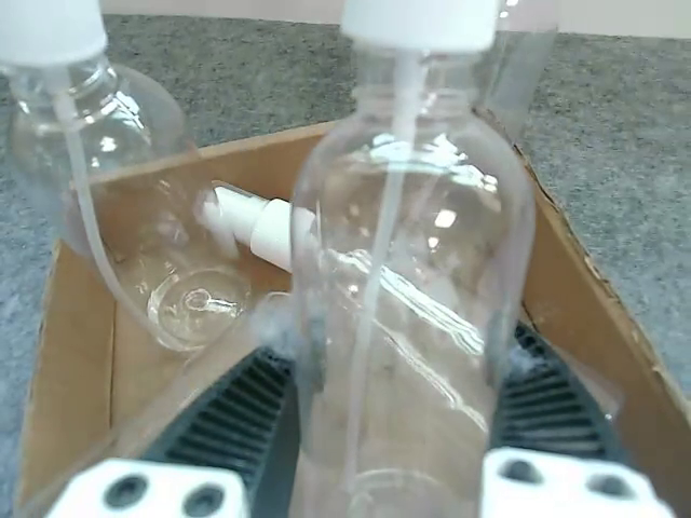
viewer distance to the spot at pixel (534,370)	9.7cm
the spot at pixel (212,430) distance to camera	9.0cm
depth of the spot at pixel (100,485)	7.2cm
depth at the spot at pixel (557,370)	9.4cm
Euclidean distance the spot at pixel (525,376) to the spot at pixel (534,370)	0.2cm
